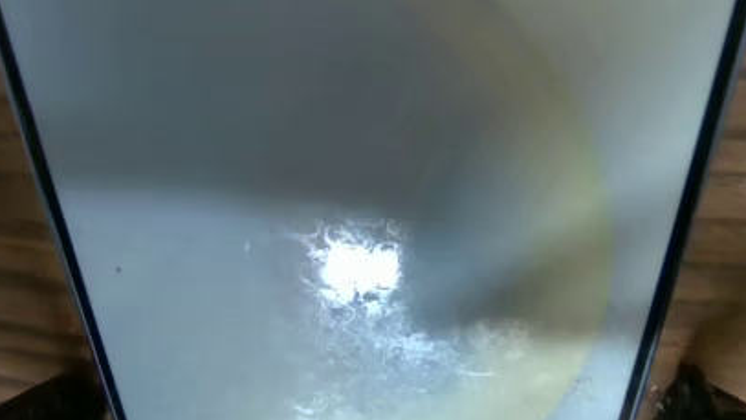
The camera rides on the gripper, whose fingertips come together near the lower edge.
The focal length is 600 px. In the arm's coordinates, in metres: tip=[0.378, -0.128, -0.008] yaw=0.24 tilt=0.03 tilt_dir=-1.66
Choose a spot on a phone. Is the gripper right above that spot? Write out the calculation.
Phone: pixel (369, 70)
Spot straight below the gripper: (382, 408)
Gap right in the picture ≈ -0.002 m
Gap up in the picture ≈ 0.056 m
Picture right, in the arm's axes = (cos(yaw), sin(yaw)) = (cos(0.24), sin(0.24)) = (0.971, 0.238)
Picture up, in the arm's axes = (-sin(yaw), cos(yaw)) = (-0.238, 0.971)
Move = gap right * picture right + gap up * picture up = -0.002 * (0.971, 0.238) + 0.056 * (-0.238, 0.971) = (-0.015, 0.054) m
Goal = tip + move = (0.378, -0.128) + (-0.015, 0.054) = (0.363, -0.074) m
Distance to move = sqrt((-0.015)^2 + 0.054^2) = 0.056 m
Lined up (within 0.02 m)? 0.056 >= 0.02, so no
